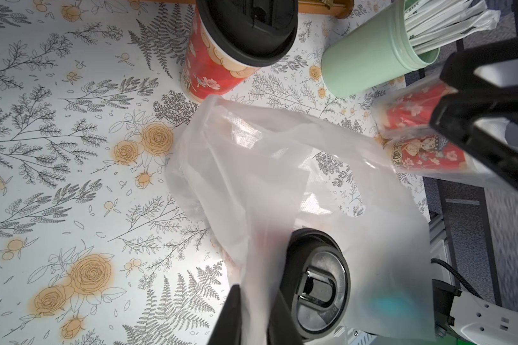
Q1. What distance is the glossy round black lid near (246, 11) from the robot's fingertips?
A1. 166mm

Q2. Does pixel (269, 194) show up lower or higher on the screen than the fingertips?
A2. higher

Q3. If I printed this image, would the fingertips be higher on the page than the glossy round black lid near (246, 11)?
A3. no

